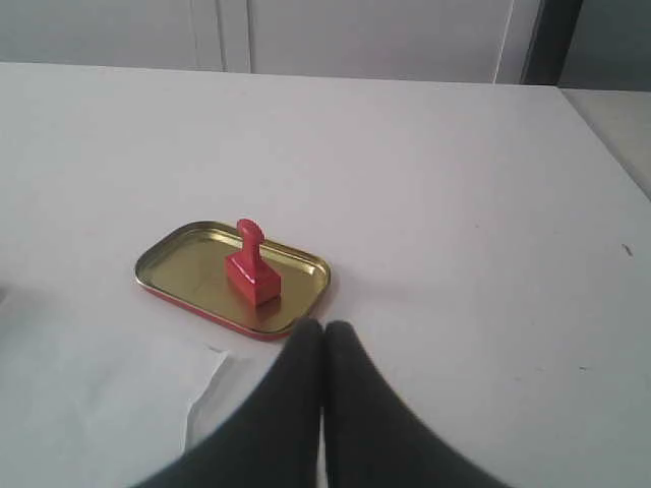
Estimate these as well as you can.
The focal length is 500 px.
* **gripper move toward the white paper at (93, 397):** Left 12.9 centimetres, down 12.1 centimetres and forward 13.5 centimetres
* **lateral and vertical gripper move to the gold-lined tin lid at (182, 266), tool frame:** Left 10.2 centimetres and down 8.9 centimetres
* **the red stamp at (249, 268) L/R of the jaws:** Left
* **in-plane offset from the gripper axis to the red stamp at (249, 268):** Left 4.8 centimetres and down 7.6 centimetres
